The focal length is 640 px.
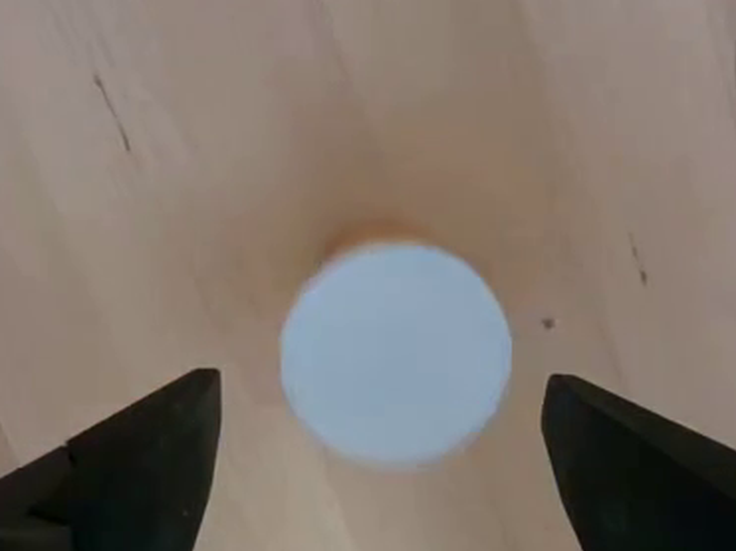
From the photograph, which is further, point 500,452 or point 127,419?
point 500,452

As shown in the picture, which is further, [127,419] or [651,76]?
[651,76]

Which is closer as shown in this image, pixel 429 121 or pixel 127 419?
pixel 127 419

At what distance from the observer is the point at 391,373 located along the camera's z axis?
4.73 inches

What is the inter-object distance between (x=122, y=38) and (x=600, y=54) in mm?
127

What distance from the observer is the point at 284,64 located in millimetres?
173

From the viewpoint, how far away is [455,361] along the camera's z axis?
0.387ft

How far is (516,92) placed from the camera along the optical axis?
0.175 metres

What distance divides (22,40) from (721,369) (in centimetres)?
21.6

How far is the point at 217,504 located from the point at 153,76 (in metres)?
0.129

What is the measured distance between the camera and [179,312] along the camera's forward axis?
0.607 ft

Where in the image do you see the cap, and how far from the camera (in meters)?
(395, 349), 0.119 meters

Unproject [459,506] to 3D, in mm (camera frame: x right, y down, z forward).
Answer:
(28, 71, 196)

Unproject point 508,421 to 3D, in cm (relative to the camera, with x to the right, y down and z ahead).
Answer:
(4.1, 4.3, 19.1)

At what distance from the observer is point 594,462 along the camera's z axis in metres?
0.090

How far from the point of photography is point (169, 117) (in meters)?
0.175

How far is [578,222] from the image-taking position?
18.1 centimetres
